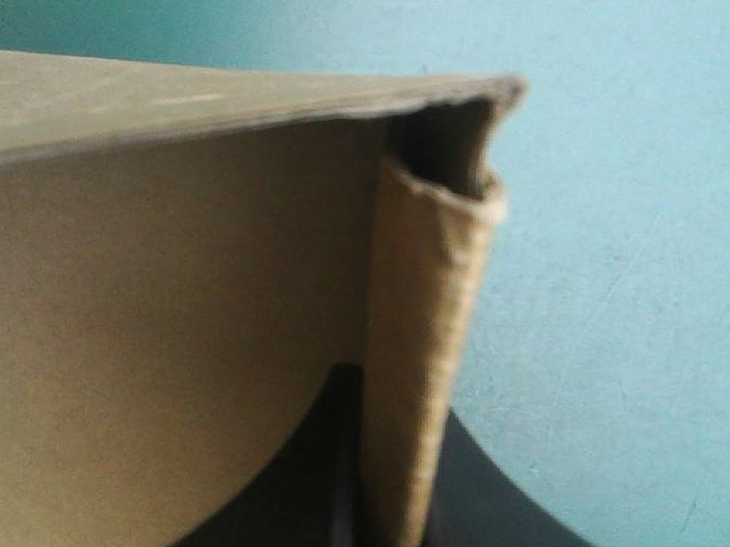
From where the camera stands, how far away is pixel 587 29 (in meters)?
0.247

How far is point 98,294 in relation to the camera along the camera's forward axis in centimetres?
16.8

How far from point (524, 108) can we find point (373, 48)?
0.213 feet

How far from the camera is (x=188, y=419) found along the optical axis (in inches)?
6.93

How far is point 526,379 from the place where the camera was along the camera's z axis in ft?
0.820

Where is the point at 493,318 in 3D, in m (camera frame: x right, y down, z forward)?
(0.052, 0.018, 0.248)

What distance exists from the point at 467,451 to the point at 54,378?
0.131 metres

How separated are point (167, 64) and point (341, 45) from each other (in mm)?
67

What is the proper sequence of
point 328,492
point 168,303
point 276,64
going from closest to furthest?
point 328,492 < point 168,303 < point 276,64

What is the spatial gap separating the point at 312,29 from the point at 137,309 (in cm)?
13.4

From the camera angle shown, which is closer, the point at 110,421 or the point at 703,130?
the point at 110,421

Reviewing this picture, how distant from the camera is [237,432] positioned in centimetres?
17.6

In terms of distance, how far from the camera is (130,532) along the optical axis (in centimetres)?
18.4

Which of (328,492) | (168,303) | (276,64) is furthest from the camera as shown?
(276,64)

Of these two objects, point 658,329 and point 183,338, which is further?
point 658,329

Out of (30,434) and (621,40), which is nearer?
(30,434)

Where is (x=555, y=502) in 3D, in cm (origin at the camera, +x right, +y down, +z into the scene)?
(7.6, 9.2, 25.3)

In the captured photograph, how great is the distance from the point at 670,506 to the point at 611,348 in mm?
69

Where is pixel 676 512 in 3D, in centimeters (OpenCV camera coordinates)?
(12.6, 9.7, 25.6)

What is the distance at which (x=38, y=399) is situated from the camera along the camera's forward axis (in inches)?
6.89

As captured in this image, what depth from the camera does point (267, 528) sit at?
69 mm

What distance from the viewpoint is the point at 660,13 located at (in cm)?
24.9

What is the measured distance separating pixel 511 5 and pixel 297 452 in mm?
217
